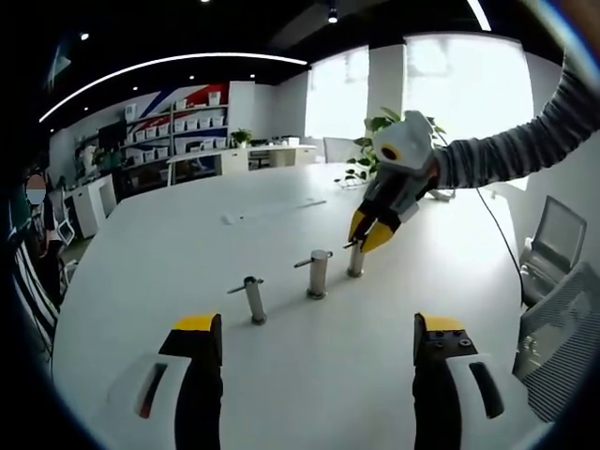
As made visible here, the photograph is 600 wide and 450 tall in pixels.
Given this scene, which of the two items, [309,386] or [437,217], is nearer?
[309,386]

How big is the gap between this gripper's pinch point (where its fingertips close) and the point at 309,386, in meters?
0.089

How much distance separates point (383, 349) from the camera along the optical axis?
0.580 feet

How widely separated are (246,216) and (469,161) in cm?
48.0

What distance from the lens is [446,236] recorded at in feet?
1.380

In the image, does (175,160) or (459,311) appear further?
(175,160)

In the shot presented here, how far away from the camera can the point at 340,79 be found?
116.21 inches

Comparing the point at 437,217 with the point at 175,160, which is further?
the point at 175,160

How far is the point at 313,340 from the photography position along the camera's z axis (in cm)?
18.9

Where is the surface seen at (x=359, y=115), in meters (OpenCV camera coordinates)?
(0.786, -1.921, 2.901)

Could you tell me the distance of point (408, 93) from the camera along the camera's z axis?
6.683ft

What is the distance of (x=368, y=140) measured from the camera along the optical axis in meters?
0.738

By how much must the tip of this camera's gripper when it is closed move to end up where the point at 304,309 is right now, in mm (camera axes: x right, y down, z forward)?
(-14, 39, 114)

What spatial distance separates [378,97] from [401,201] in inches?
115.74

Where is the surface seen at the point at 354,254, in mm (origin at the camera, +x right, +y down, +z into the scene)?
(60, 36, 279)

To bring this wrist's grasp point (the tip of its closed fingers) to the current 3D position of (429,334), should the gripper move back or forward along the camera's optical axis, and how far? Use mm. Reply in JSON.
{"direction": "back", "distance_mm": 41}

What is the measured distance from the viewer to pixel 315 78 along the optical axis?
3.464 metres

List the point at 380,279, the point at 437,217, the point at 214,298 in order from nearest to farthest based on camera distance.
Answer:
the point at 214,298
the point at 380,279
the point at 437,217

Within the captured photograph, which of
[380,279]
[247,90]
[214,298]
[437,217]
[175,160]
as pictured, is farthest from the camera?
[247,90]

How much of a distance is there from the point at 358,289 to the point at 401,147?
0.196m

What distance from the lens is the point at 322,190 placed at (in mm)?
695

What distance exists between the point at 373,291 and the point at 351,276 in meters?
0.043

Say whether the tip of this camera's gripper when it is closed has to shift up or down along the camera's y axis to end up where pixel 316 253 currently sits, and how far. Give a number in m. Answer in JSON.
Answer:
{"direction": "up", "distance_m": 0.031}

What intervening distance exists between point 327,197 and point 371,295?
42.3 cm

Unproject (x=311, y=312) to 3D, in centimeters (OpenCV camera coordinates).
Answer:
(-0.1, 10.0, 22.6)

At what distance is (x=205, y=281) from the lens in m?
0.256

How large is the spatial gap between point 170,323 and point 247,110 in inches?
224.40
